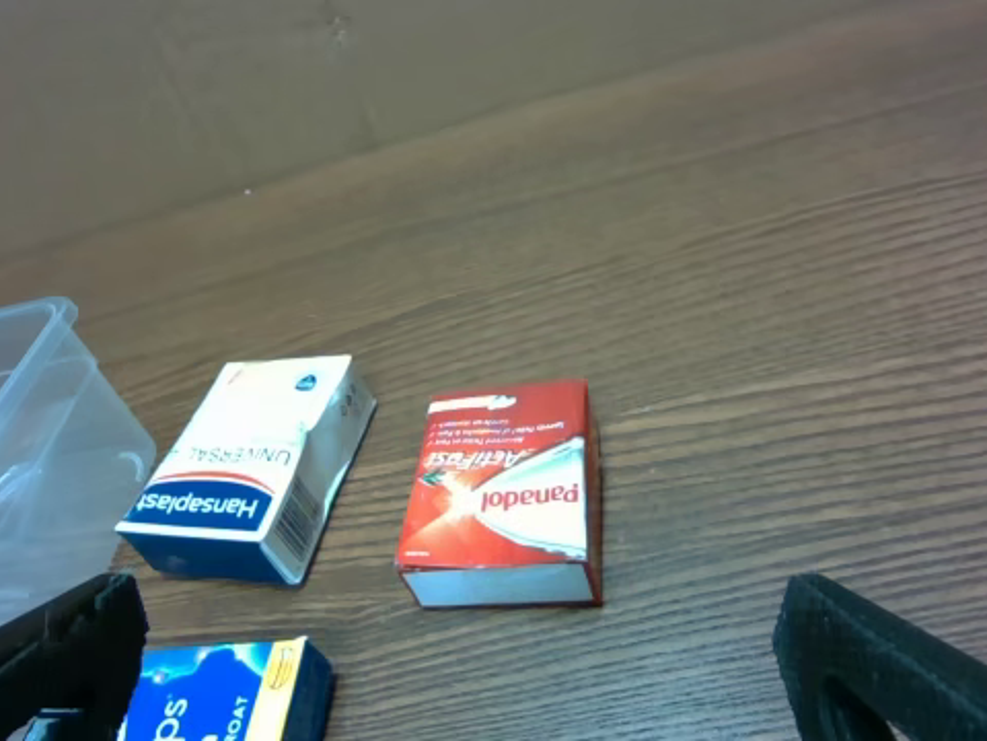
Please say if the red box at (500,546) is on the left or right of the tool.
right

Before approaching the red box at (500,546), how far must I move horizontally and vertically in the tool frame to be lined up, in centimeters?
1.7 centimeters right, 8.4 centimeters down

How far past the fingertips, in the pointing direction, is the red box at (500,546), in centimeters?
11.6 centimeters

